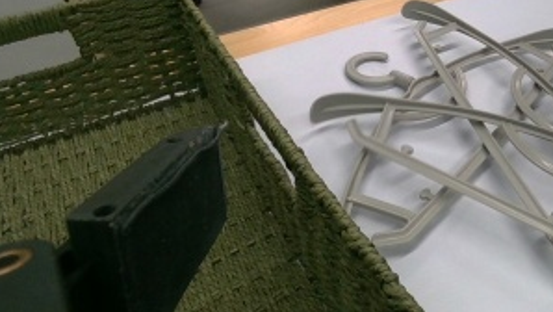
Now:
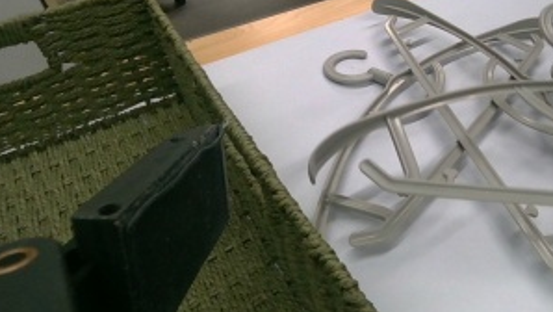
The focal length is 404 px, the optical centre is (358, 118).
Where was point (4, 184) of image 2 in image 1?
[32, 170]
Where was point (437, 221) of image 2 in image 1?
[459, 225]
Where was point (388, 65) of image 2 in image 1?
[413, 69]
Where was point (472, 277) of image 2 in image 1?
[494, 282]
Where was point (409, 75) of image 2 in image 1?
[433, 78]
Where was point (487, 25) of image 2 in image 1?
[506, 33]
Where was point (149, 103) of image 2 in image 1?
[173, 96]
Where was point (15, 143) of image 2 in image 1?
[43, 130]
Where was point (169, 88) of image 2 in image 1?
[193, 82]
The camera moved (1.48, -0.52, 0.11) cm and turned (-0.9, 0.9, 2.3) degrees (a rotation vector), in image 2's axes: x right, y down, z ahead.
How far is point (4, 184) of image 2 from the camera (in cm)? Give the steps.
Same point in image 1: (32, 170)
Lens distortion: small
Corrected for the turn = (32, 170) rotated by (0.9, -0.9, -2.3) degrees = (24, 177)
Shift in x = 24 - 4 = 20 px
Pixels from centre = 24 - 358 = -334 px
Depth = (focal length · move right - pixels from centre · move ahead) / shift = (404 · 1.48 - (-334) · 0.11) / 20 = (597.92 - (-36.74)) / 20 = 634.66 / 20 = 31.7 cm
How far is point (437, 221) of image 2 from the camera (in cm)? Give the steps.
Same point in image 1: (459, 225)
Lens distortion: small
Corrected for the turn = (459, 225) rotated by (0.9, -0.9, -2.3) degrees = (456, 214)
Shift in x = 456 - 437 = 19 px
Pixels from centre = 456 - 358 = 98 px
Depth = (focal length · move right - pixels from centre · move ahead) / shift = (404 · 1.48 - 98 · 0.11) / 19 = (597.92 - 10.78) / 19 = 587.14 / 19 = 30.9 cm
